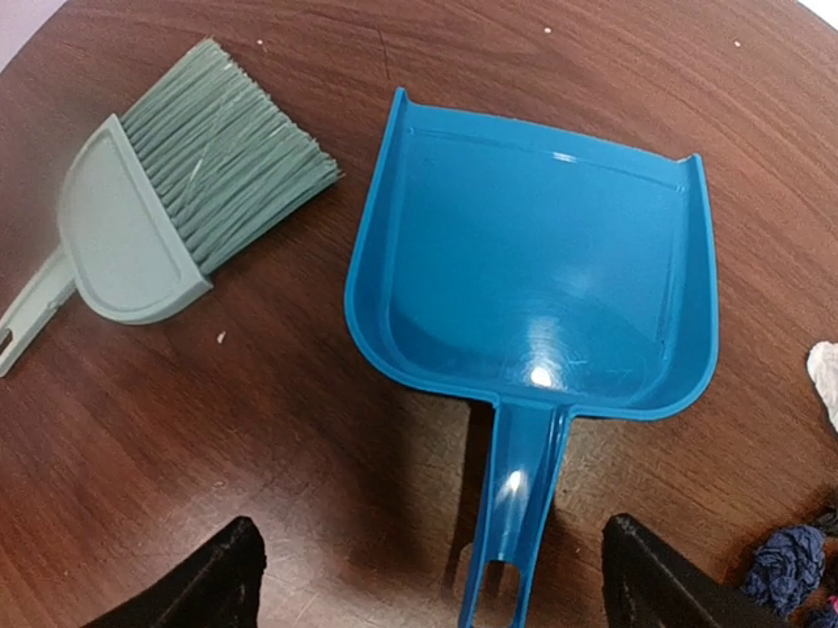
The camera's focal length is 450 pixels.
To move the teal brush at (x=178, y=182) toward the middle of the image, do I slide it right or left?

right

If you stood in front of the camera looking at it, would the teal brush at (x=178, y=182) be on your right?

yes

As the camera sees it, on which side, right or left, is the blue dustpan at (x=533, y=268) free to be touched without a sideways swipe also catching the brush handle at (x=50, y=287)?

right

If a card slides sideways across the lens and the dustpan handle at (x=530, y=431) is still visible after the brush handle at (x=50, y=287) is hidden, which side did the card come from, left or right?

left

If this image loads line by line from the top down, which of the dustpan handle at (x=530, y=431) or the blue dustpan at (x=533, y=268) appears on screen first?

the blue dustpan

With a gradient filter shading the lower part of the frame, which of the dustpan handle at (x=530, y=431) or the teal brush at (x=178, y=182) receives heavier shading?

the dustpan handle

